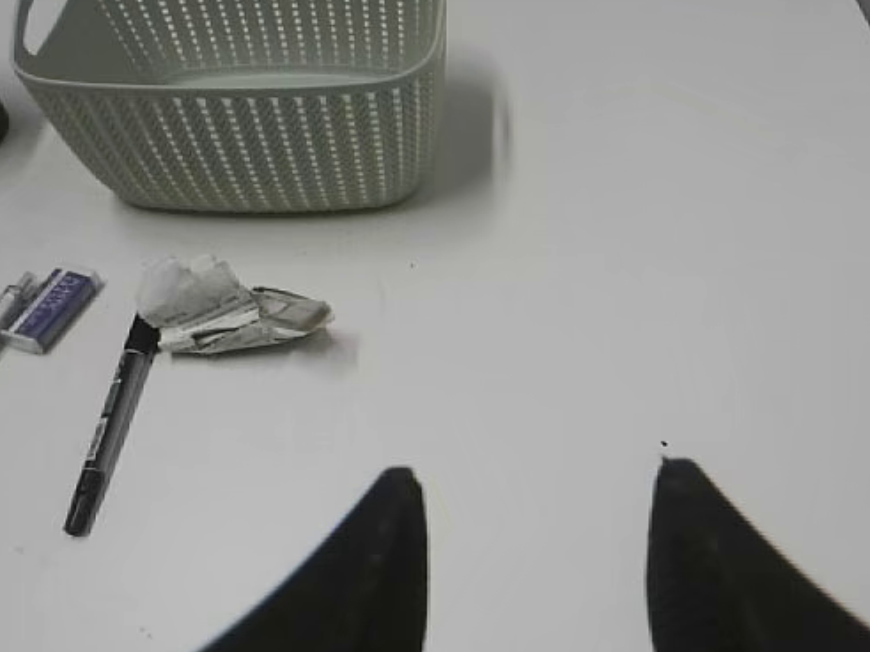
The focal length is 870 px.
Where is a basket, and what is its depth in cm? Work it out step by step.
Position in the image: (309, 114)
Opposite edges: (27, 85), (442, 85)
Size in the image = 442 - 27 = 415 px
Physical size: about 18.7 cm
Depth = focal length * physical size / size in the image = 870 * 18.7 / 415 = 39.2 cm
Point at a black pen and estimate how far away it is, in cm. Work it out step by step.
Position in the image: (140, 349)
Opposite edges: (77, 535), (148, 325)
Size in the image = sqrt((148 - 77)^2 + (535 - 325)^2) = 222 px
Physical size: about 10.3 cm
Depth = focal length * physical size / size in the image = 870 * 10.3 / 222 = 40.4 cm
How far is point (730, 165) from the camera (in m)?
0.496
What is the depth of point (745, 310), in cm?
42.9
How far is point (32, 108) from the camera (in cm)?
51.9
